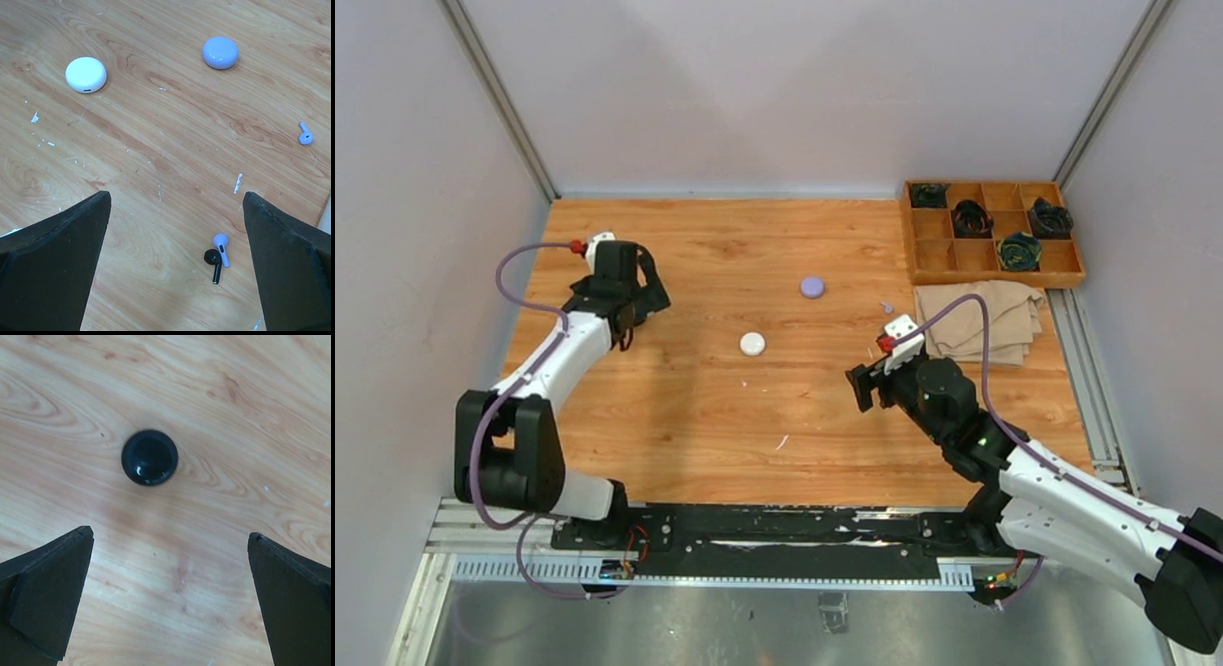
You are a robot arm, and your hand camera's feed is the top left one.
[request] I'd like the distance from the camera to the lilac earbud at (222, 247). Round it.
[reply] 27 centimeters
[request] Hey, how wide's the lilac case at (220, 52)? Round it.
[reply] 5 centimeters
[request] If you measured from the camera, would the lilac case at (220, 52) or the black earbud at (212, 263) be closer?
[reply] the black earbud
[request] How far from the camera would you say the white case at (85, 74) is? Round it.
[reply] 33 centimeters
